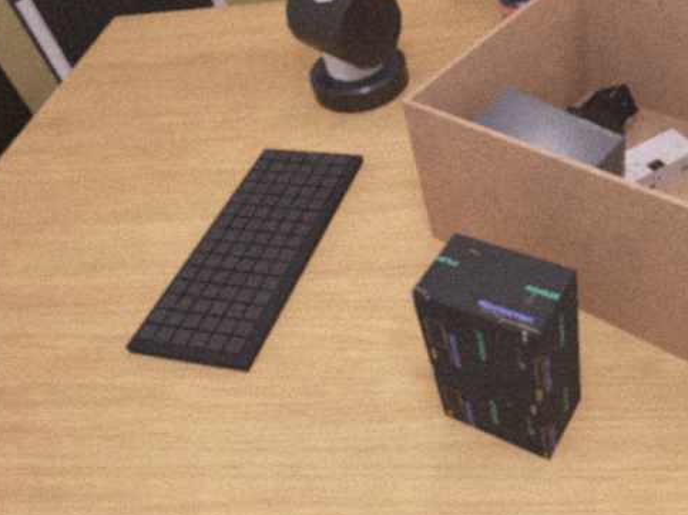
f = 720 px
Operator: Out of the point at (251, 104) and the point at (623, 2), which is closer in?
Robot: That's the point at (623, 2).
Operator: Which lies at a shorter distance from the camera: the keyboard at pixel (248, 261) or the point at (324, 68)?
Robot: The keyboard at pixel (248, 261), by the look of it.
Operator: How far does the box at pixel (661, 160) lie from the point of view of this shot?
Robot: I'd say 692 mm.
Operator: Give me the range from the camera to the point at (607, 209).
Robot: That's 522 mm.
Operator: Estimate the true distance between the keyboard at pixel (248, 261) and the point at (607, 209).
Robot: 382 mm
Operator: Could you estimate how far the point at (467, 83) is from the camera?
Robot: 676 mm.
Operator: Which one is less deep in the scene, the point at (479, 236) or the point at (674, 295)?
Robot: Looks like the point at (674, 295).
